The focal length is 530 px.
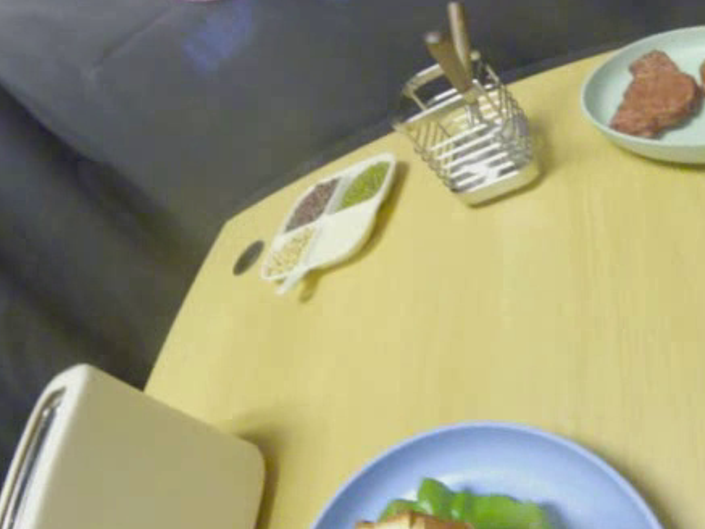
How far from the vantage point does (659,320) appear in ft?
0.83

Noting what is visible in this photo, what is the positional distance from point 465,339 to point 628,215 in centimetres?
14.6

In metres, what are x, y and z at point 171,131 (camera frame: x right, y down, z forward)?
(-0.304, -0.264, 0.830)

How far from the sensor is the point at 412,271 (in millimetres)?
429

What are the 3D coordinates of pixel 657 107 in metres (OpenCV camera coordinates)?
(0.217, -0.150, 0.339)

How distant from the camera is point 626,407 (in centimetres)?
23.2

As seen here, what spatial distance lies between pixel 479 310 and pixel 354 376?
11.1cm

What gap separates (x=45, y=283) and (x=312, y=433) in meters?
0.65

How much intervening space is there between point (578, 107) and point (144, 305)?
0.77m

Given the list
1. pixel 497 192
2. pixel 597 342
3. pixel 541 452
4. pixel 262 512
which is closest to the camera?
pixel 541 452

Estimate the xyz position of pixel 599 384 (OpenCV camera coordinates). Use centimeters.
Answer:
(13.0, 7.0, 25.1)

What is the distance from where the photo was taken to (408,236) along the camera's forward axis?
465 mm

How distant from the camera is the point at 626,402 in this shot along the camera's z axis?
0.765ft

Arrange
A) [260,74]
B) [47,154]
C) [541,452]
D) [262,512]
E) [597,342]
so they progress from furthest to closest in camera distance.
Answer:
[47,154]
[260,74]
[262,512]
[597,342]
[541,452]

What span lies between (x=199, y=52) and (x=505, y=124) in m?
0.55

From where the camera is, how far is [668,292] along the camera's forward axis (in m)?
0.26

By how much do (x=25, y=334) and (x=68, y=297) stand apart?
105mm

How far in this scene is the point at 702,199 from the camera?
283 millimetres

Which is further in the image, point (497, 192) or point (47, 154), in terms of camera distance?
point (47, 154)

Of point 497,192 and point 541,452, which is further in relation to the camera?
point 497,192

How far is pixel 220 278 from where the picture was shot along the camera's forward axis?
28.34 inches

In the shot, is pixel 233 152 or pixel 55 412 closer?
pixel 55 412

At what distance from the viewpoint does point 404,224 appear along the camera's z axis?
19.04 inches
